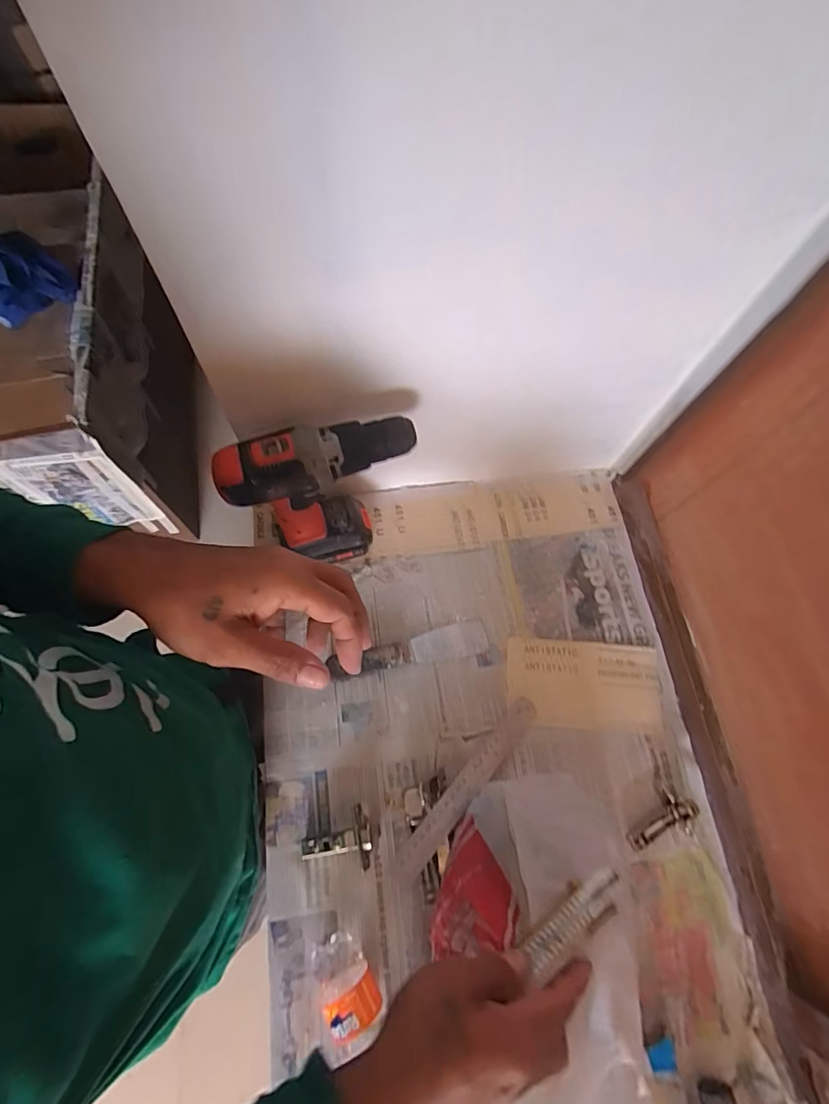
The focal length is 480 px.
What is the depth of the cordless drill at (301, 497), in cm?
54.2
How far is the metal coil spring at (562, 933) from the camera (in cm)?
37.5
